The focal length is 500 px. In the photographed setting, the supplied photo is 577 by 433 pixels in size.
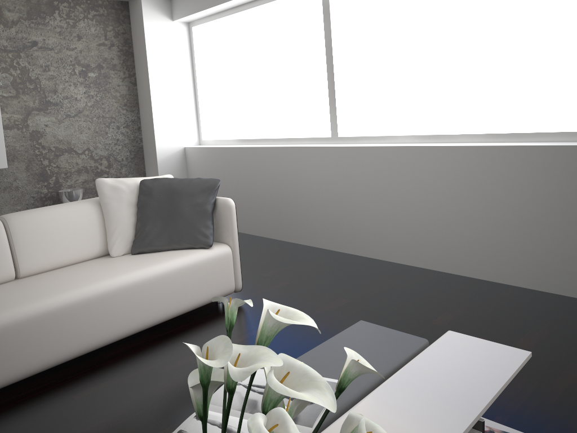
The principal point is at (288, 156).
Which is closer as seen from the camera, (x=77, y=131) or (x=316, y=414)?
(x=316, y=414)

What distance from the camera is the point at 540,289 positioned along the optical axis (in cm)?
295

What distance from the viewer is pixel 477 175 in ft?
10.3

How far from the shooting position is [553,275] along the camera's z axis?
289 centimetres

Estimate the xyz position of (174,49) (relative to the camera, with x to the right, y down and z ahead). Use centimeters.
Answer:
(-126, -118, 549)

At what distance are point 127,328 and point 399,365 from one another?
1.54m

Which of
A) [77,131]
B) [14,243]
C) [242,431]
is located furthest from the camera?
[77,131]

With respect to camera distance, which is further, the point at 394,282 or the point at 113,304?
the point at 394,282

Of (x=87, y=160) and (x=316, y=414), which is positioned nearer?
(x=316, y=414)

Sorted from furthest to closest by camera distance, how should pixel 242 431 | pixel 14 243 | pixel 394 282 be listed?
pixel 394 282, pixel 14 243, pixel 242 431

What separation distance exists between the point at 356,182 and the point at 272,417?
316 cm

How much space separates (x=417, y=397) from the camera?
4.73 feet

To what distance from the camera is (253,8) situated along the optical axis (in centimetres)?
482

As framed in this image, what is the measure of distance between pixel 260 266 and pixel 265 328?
2.93 m

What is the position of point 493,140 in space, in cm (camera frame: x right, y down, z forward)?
(135, -11, 326)

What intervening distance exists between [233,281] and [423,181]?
146cm

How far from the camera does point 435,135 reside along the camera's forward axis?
3561mm

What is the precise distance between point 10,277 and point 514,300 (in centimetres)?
281

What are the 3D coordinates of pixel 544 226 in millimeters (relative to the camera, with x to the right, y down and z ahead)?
(1494, 408, 2895)

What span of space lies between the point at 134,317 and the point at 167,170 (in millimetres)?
2966

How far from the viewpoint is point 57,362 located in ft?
7.65

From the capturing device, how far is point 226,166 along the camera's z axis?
5068mm

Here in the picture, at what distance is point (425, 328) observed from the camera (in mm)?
2571
